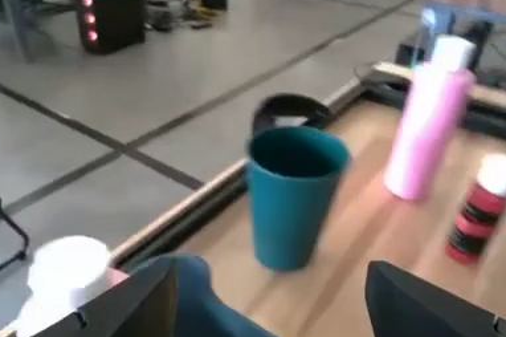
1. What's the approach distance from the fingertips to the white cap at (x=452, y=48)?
12.4 in.
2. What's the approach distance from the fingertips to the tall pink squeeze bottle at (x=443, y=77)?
12.3 in.
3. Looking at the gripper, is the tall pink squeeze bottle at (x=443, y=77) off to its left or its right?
Right.
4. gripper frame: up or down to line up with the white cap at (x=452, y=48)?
Up.
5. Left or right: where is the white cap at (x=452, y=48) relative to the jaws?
Right.
